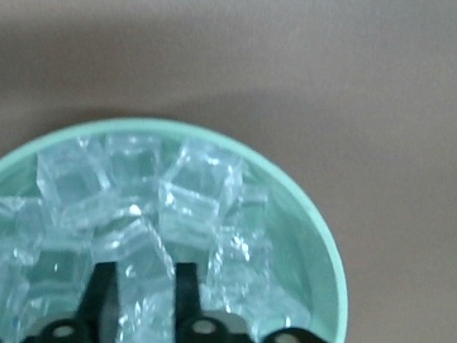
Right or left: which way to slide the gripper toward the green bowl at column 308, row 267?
It's right for the green bowl at column 308, row 267.
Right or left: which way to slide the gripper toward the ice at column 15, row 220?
It's left for the ice at column 15, row 220.
